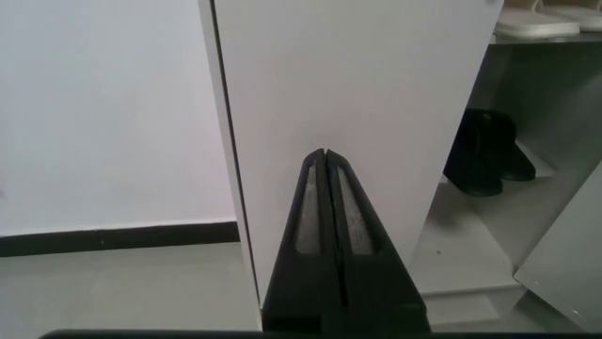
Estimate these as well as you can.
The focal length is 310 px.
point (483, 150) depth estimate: 49 centimeters
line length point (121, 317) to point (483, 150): 76 centimeters
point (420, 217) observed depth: 41 centimeters
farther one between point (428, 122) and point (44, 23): point (44, 23)
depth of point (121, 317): 65 centimeters
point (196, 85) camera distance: 55 centimeters
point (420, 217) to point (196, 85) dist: 43 centimeters
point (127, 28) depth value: 49 centimeters
